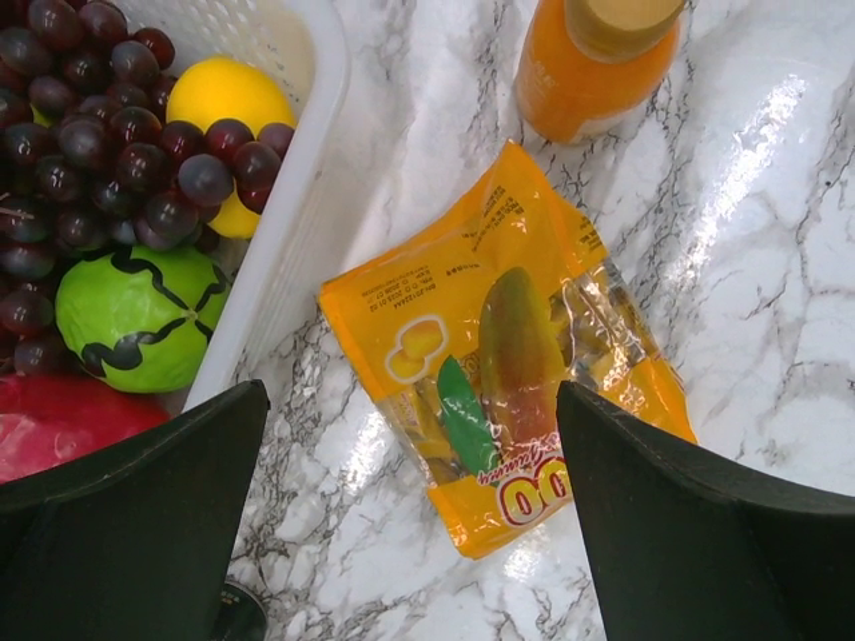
> In a left-right flipped copy of this picture, which side would the lemon at column 221, row 87 be on relative to the small orange juice bottle at column 597, row 56, left or right?
right
> If this photo were rotated 360 degrees, which side would the small orange juice bottle at column 597, row 56 be on, right or left?
right
